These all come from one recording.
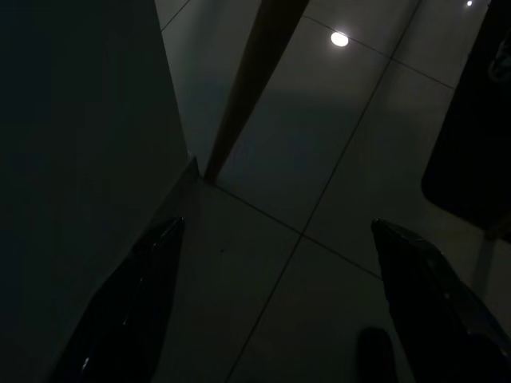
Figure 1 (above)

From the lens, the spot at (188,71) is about 0.817 m away.
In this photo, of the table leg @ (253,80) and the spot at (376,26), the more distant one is the spot at (376,26).
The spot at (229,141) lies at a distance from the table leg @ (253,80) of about 0.171 m.
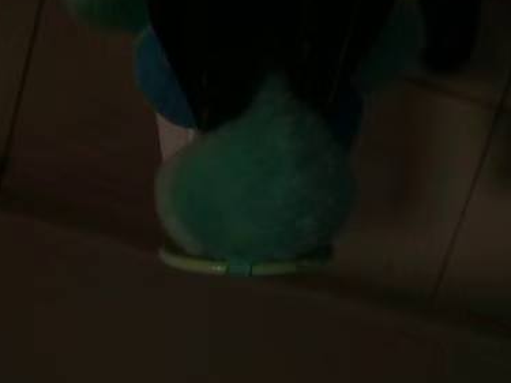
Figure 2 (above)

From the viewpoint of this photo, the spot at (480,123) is 0.657 m away.
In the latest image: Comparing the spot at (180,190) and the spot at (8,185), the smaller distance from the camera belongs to the spot at (180,190).
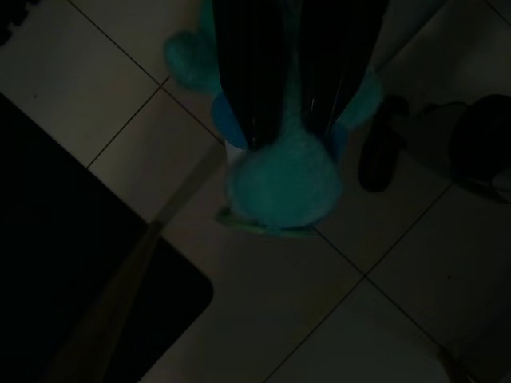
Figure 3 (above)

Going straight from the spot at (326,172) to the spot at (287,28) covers 0.042 m.
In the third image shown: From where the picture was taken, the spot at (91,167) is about 0.678 m away.
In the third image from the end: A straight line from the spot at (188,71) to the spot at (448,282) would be 0.840 m long.
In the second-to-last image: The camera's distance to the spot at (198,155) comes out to 0.092 m.
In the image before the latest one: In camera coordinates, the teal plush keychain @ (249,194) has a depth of 0.087 m.
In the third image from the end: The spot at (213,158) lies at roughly 0.651 m from the camera.
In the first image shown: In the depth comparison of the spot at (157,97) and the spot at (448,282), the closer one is the spot at (448,282).
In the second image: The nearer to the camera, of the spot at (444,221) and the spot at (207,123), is the spot at (207,123).
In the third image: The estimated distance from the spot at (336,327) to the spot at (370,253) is 0.170 m.
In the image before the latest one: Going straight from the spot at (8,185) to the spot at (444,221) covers 0.524 m.
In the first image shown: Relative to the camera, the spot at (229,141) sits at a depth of 0.581 m.
